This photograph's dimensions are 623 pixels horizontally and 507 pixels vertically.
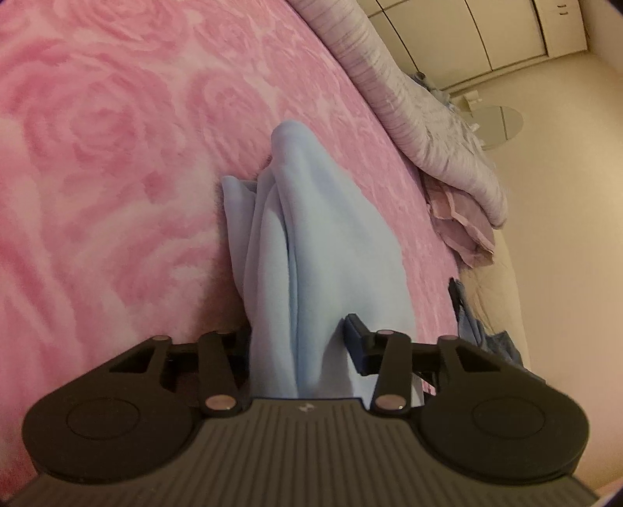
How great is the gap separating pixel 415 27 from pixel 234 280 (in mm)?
2096

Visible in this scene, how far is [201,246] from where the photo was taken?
0.137 meters

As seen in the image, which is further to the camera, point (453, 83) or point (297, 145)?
point (453, 83)

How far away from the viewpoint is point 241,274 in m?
0.143

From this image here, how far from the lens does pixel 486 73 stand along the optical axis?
1.544 m

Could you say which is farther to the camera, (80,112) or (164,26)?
(164,26)

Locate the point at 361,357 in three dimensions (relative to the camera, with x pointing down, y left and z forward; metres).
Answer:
(0.039, -0.020, 0.102)

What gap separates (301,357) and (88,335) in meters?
0.083

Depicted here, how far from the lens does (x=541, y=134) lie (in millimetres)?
1365

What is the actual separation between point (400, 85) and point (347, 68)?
0.173m

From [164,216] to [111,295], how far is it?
0.047 metres

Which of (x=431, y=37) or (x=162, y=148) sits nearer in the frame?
(x=162, y=148)

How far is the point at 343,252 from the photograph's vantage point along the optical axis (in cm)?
15.4

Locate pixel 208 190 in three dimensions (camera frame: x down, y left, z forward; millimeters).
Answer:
(-34, 54, 153)

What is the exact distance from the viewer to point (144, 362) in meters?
0.080

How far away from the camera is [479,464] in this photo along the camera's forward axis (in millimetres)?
37

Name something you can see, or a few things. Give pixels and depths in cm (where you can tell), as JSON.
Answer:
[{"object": "folded light blue garment", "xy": [319, 233], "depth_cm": 13.9}, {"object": "pink rose-patterned bedspread", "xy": [116, 155], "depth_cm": 10.6}, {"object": "striped lilac quilt", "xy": [428, 116]}]

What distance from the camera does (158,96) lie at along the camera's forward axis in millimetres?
136
